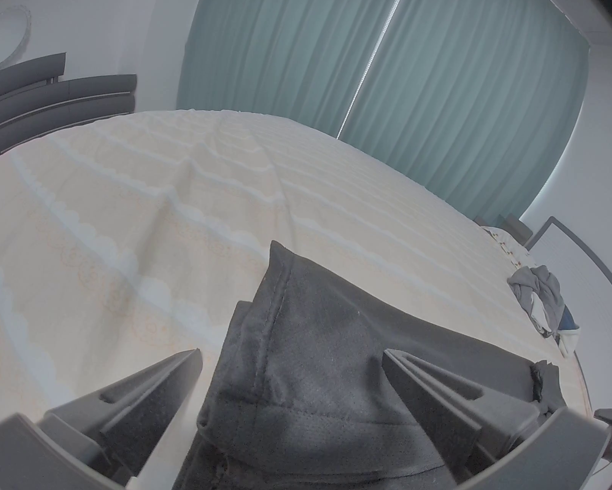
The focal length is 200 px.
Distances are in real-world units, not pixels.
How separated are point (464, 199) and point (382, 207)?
1536 millimetres

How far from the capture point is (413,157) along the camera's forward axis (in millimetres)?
1302

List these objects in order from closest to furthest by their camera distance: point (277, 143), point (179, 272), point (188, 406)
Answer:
1. point (188, 406)
2. point (179, 272)
3. point (277, 143)

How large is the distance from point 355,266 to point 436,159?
1.556 meters

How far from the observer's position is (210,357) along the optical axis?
0.083 m

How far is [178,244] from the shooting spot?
125 millimetres

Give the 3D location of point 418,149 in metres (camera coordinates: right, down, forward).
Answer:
(0.826, -0.699, 1.264)

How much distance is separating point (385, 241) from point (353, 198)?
11.0 cm

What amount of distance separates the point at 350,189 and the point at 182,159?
28.3cm

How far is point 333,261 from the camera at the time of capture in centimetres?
18.3

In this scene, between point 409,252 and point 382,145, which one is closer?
point 409,252

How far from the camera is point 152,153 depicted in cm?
21.9

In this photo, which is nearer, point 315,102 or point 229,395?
point 229,395

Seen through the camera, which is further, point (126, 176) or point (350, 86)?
point (350, 86)

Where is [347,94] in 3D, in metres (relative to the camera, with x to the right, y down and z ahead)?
(0.309, -1.067, 1.209)

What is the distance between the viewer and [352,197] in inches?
13.27

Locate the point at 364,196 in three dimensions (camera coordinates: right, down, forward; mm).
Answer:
(111, -92, 367)

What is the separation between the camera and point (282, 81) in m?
1.266

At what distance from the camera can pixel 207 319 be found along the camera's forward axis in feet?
0.319

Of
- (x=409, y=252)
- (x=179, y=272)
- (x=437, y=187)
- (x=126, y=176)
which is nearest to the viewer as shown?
(x=179, y=272)

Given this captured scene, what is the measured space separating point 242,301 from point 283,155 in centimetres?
33.5

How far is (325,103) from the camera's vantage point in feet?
4.202

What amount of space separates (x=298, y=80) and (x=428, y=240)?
5.044 ft
